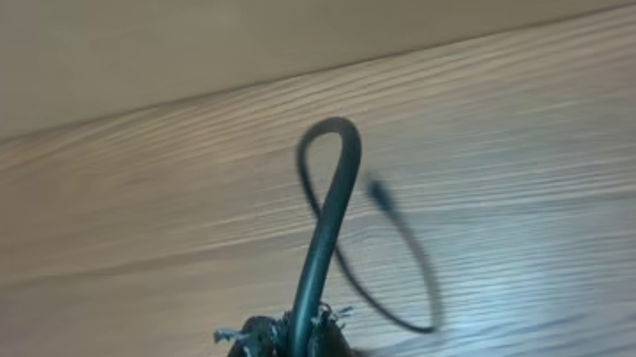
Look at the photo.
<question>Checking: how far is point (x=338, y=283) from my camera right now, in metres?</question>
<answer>0.493 metres.</answer>
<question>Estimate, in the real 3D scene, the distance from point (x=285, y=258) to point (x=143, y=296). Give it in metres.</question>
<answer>0.140 metres.</answer>
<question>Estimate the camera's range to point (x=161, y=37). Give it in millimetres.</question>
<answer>499 millimetres.</answer>
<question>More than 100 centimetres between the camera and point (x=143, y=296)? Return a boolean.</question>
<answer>False</answer>
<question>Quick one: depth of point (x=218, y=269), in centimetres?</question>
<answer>52.5 centimetres.</answer>
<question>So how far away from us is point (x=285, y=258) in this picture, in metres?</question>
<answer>0.511 metres.</answer>
